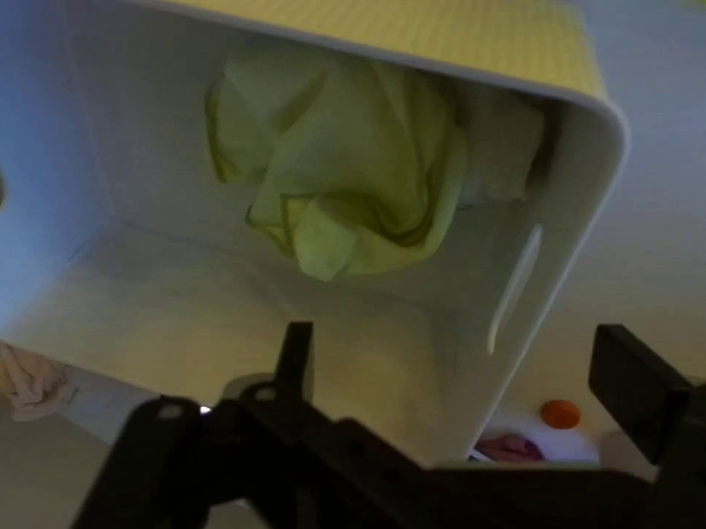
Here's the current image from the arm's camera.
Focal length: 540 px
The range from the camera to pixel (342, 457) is 8.9 cm.
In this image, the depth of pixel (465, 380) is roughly 38.5 cm.
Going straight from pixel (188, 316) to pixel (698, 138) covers 40.0 cm.
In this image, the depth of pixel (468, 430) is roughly 34.0 cm.
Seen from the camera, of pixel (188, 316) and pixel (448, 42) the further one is pixel (188, 316).
